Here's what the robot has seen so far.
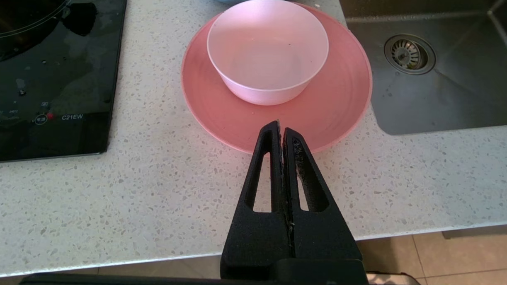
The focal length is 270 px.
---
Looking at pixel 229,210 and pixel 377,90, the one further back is pixel 377,90.
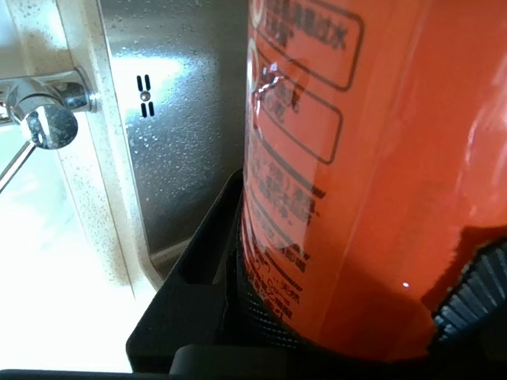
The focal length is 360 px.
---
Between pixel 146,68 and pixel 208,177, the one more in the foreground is pixel 146,68.
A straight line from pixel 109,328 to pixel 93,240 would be 0.211 metres long.
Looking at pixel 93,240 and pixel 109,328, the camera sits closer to pixel 93,240.
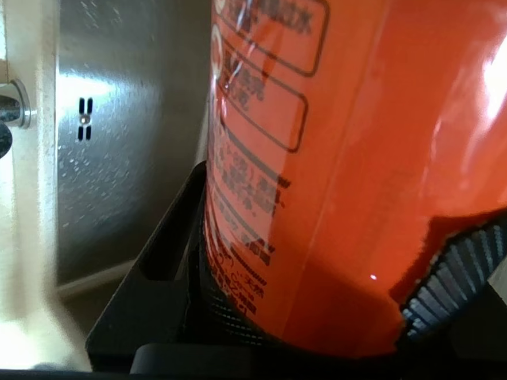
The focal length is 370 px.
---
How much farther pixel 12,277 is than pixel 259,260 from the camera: 0.469 metres.
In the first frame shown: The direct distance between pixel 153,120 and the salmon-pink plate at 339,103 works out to 0.185 metres.
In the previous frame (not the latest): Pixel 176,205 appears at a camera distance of 0.493 metres.
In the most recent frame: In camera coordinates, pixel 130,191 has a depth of 0.460 metres.
